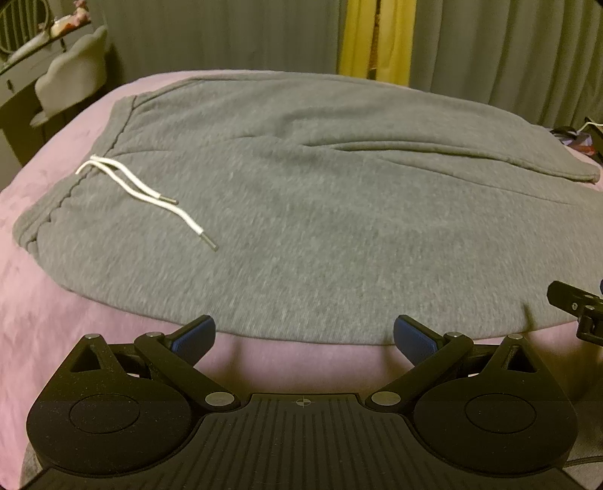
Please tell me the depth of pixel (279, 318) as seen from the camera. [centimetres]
19.7
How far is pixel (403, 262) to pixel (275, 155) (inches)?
7.1
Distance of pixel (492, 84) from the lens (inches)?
37.6
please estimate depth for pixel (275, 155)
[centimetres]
30.5
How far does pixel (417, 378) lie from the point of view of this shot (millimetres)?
70
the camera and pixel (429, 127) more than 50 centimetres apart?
no
